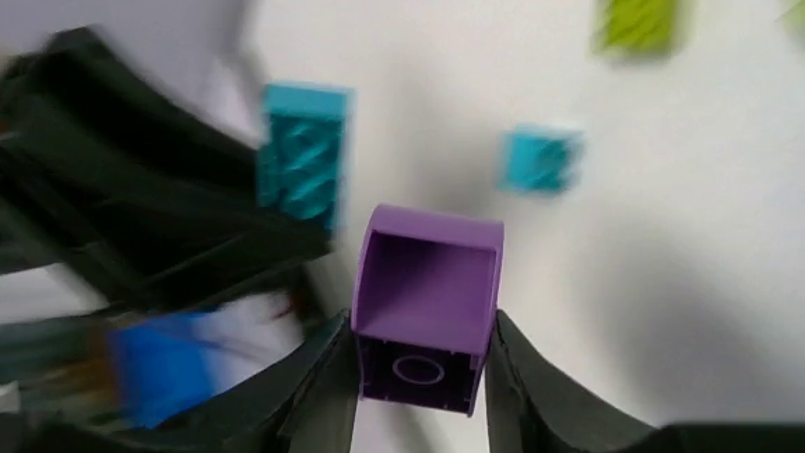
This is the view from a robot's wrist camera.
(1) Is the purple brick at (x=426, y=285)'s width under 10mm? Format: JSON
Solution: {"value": false}
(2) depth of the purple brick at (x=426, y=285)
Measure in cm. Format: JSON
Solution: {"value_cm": 13}
